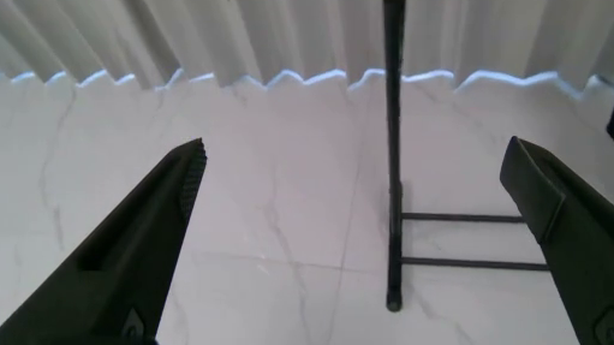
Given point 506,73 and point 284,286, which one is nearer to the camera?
point 284,286

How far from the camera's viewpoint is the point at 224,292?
111.0cm

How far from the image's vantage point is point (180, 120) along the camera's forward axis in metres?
1.544

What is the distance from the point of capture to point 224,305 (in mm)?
1086

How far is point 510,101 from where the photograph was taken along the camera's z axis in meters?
1.334

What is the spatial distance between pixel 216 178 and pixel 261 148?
18.7 cm

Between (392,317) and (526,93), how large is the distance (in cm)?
91.8

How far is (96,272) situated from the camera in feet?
0.477

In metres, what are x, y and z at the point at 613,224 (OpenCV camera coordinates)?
(0.125, 0.021, 0.154)

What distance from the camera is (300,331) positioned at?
101.9 centimetres

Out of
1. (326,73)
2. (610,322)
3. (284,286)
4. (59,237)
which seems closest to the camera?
(610,322)

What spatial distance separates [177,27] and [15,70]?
0.902 meters

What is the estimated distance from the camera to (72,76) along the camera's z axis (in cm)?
173.4

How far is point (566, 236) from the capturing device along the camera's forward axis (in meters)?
0.169

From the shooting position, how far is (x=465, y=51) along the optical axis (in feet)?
4.170

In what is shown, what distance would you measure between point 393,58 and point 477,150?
0.792 m

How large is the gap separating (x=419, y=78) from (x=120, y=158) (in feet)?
3.798

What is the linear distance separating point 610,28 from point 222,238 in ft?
4.374

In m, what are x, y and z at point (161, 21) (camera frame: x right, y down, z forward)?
(-0.535, -0.559, 1.437)

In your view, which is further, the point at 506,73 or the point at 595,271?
the point at 506,73

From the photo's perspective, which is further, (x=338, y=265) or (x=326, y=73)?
(x=326, y=73)

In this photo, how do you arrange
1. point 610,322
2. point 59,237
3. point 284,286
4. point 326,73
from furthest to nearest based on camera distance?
point 326,73, point 59,237, point 284,286, point 610,322

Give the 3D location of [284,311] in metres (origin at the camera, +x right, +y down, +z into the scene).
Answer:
(-0.060, 0.372, 1.055)
